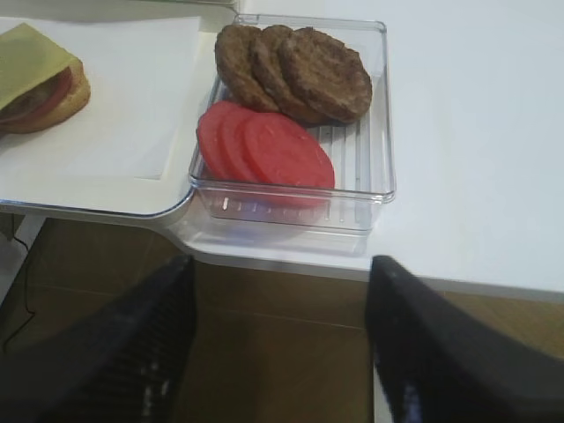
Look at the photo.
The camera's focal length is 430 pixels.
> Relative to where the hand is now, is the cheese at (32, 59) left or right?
left
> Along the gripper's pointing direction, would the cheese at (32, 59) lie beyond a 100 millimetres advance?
yes
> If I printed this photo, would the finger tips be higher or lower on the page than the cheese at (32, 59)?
lower
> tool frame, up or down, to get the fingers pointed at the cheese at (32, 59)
up
